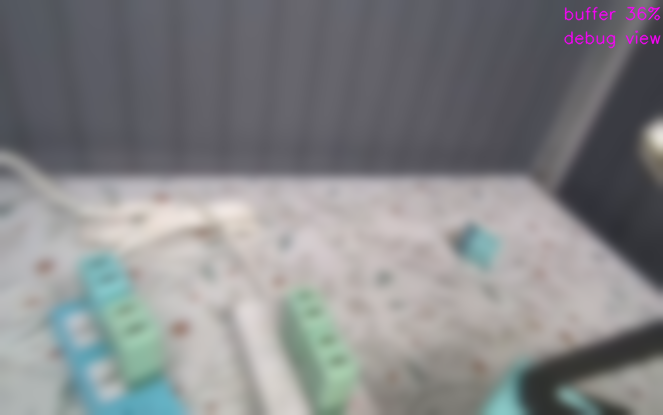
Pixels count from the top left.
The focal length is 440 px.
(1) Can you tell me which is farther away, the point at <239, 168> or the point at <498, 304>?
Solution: the point at <239, 168>
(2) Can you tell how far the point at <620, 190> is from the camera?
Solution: Roughly 71.0 cm.
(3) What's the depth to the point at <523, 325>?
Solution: 46.3 cm, roughly.
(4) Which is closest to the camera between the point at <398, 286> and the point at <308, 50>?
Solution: Going with the point at <398, 286>.
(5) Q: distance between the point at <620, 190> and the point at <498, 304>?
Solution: Around 38.8 cm.
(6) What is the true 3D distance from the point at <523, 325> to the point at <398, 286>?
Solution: Estimated: 14.4 cm.
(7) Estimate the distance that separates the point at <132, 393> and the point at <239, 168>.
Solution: About 39.4 cm.
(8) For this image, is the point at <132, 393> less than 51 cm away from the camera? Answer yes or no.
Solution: Yes
